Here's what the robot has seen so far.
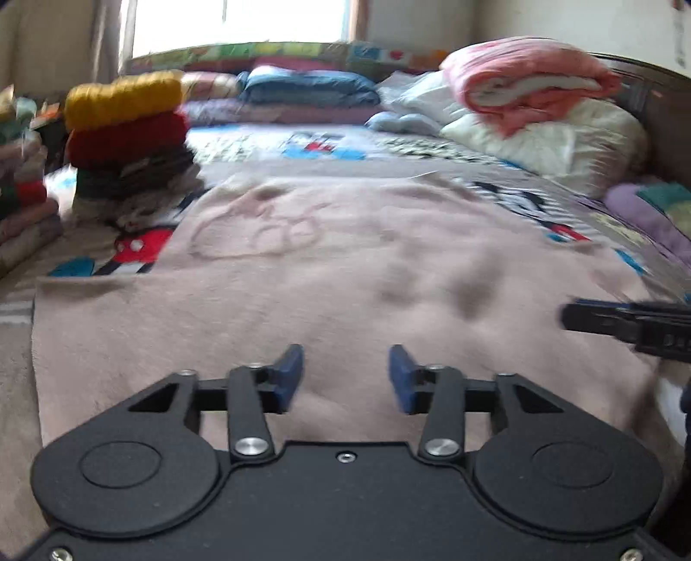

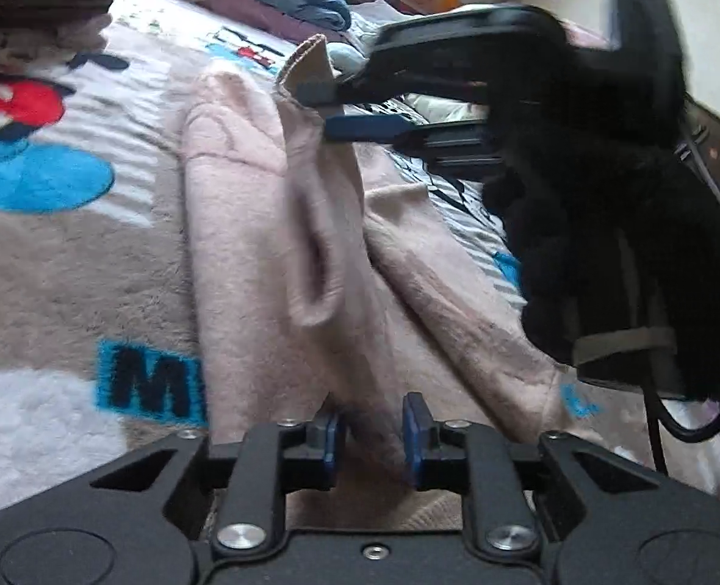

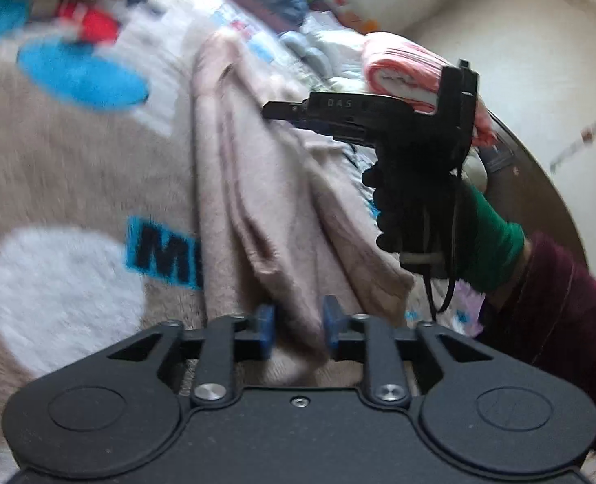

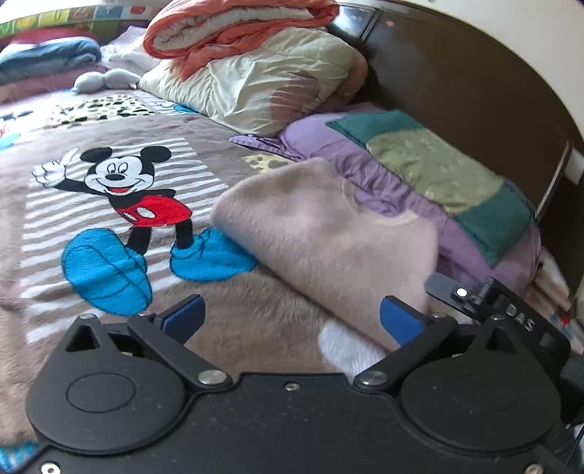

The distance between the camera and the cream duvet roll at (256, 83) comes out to fifty-five centimetres.
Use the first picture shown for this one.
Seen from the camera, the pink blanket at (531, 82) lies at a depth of seventy-two centimetres.
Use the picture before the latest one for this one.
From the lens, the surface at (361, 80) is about one hundred seven centimetres away.
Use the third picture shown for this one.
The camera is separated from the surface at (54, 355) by nine centimetres.
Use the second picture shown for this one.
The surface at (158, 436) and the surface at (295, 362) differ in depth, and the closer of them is the surface at (158, 436).
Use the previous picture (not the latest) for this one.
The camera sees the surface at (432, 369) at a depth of seven centimetres.
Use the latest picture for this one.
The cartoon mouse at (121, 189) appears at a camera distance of thirty-one centimetres.
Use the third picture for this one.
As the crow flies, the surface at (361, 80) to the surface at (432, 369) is one hundred twenty-two centimetres.
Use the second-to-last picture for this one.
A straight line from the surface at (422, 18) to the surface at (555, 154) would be one hundred thirty-two centimetres long.
